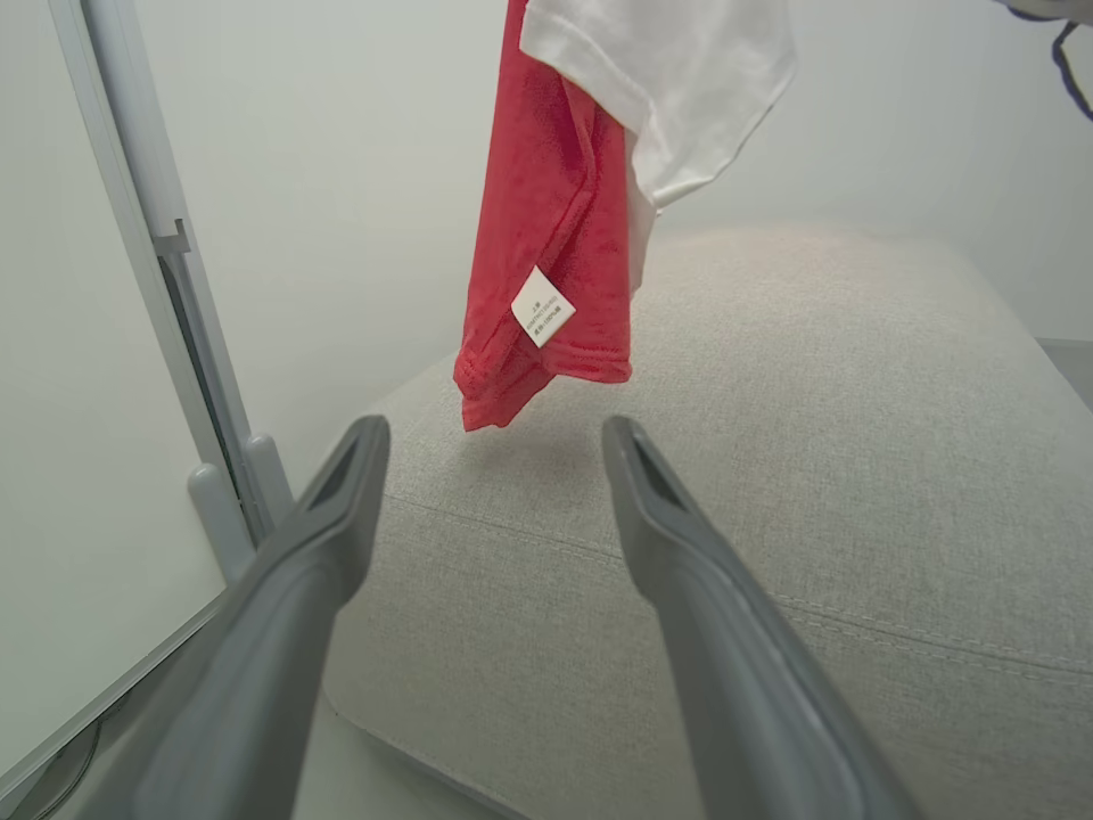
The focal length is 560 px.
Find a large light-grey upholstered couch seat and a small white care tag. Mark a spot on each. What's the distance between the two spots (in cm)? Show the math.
Large light-grey upholstered couch seat: at (864, 477), depth ≈ 29.9 cm
Small white care tag: at (542, 304), depth ≈ 26.0 cm
Offset across the image ≈ 19.7 cm
Depth offset = 29.9 - 26.0 = 3.9 cm
Total distance = √(offset across the image² + depth offset²) = √(19.7² + 3.9²) = 20.1 cm
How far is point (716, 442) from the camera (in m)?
0.341
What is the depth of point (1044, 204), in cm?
94.0
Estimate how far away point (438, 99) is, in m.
0.922
